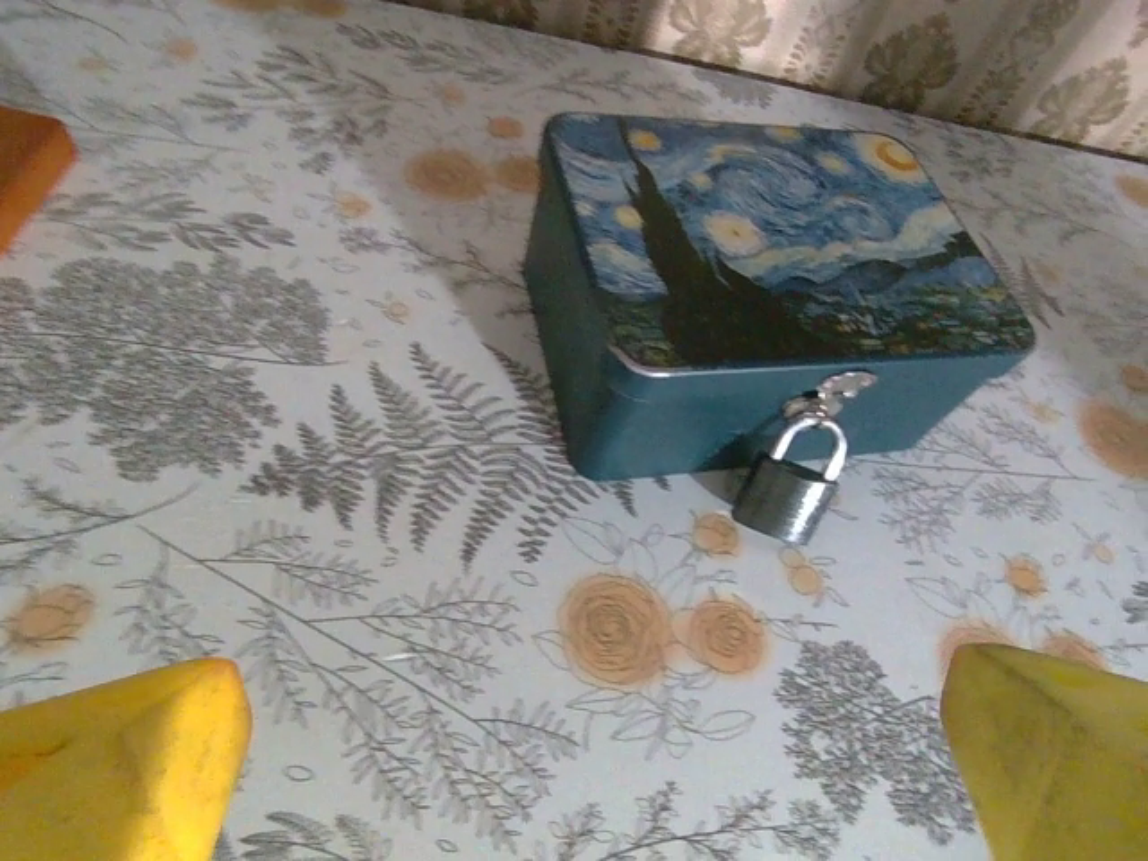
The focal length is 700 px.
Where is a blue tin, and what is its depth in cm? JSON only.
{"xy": [714, 268], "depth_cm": 24.4}
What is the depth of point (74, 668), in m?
0.20
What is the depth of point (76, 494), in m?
0.23
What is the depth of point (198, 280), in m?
0.28
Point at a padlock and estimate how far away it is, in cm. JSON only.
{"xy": [782, 497], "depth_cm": 26.2}
